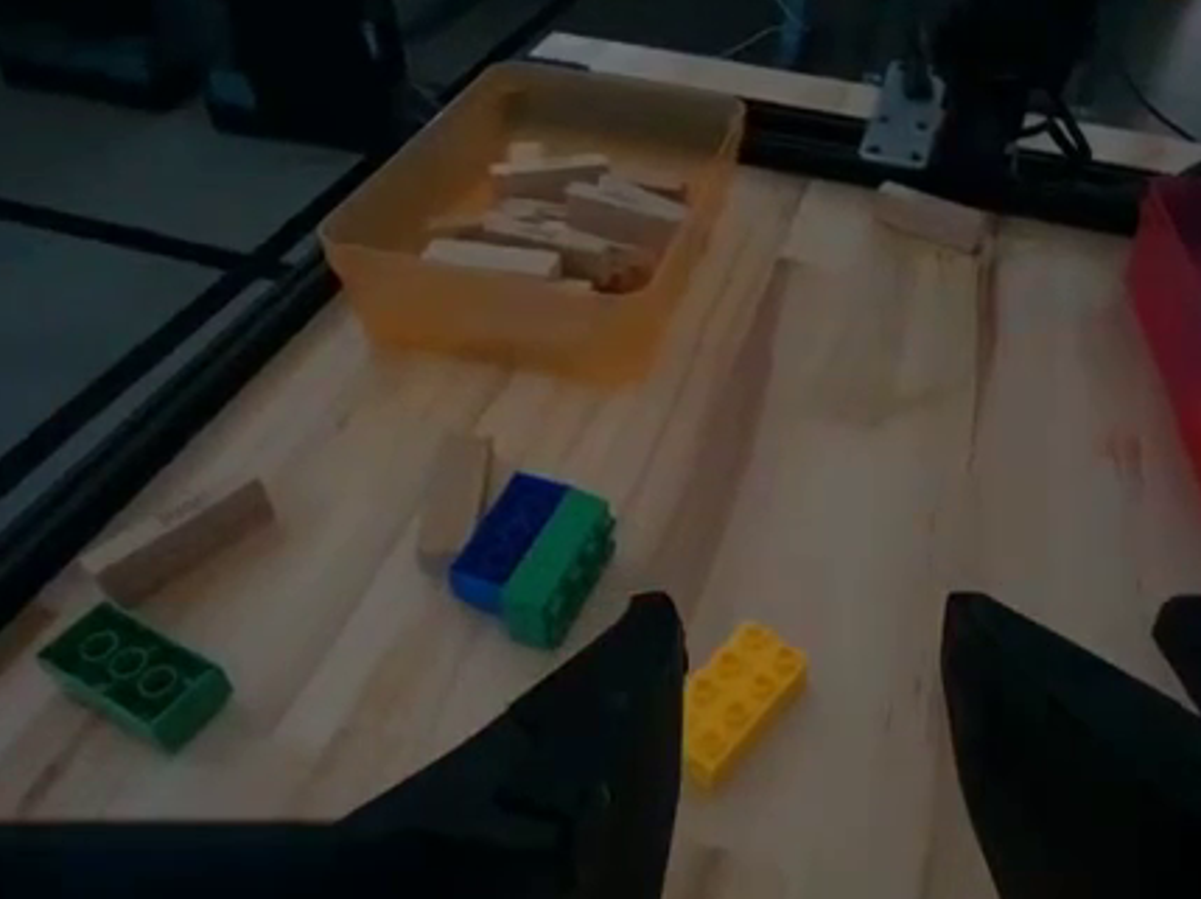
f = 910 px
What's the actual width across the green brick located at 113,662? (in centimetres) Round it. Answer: about 3 centimetres
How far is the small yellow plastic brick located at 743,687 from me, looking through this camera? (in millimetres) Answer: about 360 millimetres
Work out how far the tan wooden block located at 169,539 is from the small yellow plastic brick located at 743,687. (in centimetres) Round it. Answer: about 26 centimetres
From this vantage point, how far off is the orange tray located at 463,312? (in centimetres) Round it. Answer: about 49 centimetres
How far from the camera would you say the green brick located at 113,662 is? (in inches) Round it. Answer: about 13 inches
